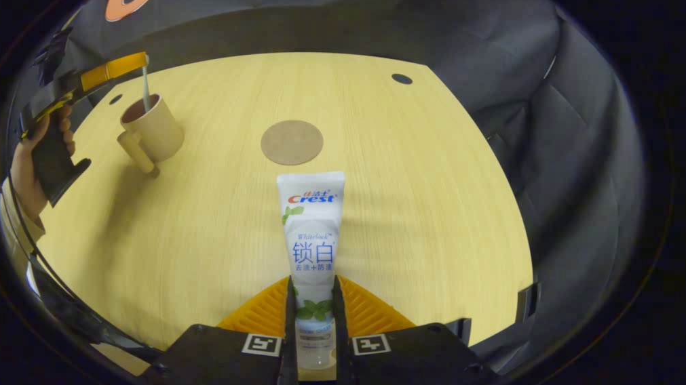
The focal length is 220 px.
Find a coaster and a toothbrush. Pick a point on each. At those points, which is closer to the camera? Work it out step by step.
Coaster: pixel (292, 142), depth ≈ 30.8 cm
Toothbrush: pixel (146, 89), depth ≈ 20.4 cm
Depths: 20.4 < 30.8
Answer: toothbrush
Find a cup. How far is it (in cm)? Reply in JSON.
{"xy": [152, 130], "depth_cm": 23.5}
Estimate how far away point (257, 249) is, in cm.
22.2
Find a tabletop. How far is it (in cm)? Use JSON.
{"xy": [397, 205], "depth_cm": 26.0}
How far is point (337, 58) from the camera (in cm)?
48.4
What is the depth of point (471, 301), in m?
0.185
